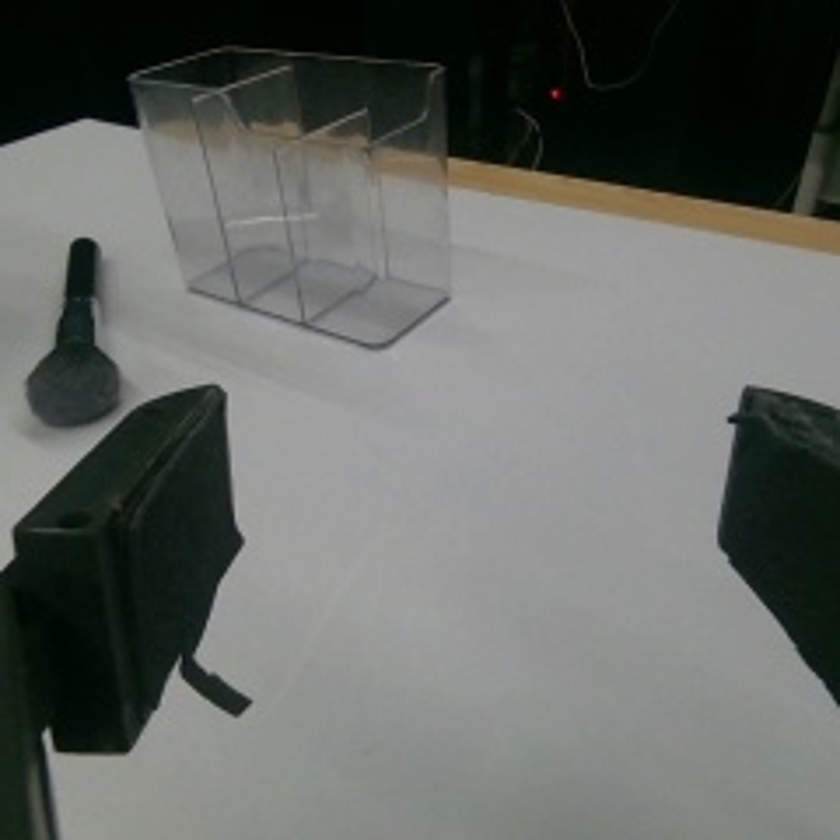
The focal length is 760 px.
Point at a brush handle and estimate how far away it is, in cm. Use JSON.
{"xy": [78, 320], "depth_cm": 32.1}
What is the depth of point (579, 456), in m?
0.261
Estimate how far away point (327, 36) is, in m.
1.422
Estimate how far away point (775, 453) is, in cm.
8.9
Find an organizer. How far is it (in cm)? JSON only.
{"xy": [292, 138], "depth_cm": 28.3}
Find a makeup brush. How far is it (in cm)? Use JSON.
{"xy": [78, 376], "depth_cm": 28.5}
